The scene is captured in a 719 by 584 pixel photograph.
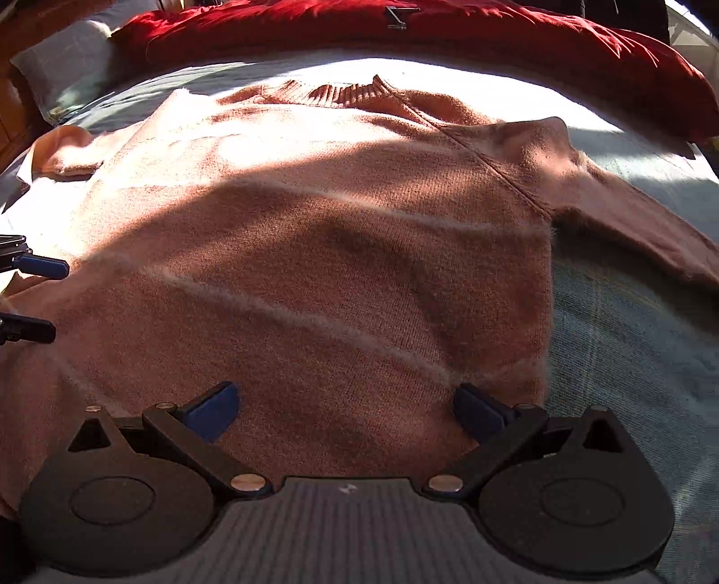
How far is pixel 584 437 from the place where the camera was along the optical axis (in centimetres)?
6.5

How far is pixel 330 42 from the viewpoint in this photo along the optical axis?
0.550 metres

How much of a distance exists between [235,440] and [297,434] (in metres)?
0.029

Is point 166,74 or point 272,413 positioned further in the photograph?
point 166,74

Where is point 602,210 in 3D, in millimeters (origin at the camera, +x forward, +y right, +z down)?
(198, 201, -78)

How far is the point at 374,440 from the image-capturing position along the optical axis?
13.3 centimetres

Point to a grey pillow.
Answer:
(59,67)

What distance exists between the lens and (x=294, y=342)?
0.162 metres

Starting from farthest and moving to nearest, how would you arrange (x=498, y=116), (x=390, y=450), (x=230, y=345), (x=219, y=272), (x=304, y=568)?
(x=498, y=116) → (x=219, y=272) → (x=230, y=345) → (x=390, y=450) → (x=304, y=568)

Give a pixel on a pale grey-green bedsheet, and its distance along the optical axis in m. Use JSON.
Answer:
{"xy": [628, 336], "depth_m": 0.150}

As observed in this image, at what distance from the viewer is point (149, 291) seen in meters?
0.187

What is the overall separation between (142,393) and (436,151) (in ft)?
0.870

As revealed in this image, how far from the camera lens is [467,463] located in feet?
0.206

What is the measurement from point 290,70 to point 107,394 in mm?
553

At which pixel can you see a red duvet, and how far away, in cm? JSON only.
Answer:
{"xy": [450, 32], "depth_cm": 45.3}

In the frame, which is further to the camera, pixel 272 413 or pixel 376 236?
pixel 376 236

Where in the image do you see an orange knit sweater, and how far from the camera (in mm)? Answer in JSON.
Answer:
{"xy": [313, 223], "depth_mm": 203}

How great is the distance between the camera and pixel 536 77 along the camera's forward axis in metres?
0.412

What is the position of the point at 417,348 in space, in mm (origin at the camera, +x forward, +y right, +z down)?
(153, 33, 18)

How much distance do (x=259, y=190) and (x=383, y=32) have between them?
56.3 centimetres

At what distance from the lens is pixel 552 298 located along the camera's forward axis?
0.167 metres
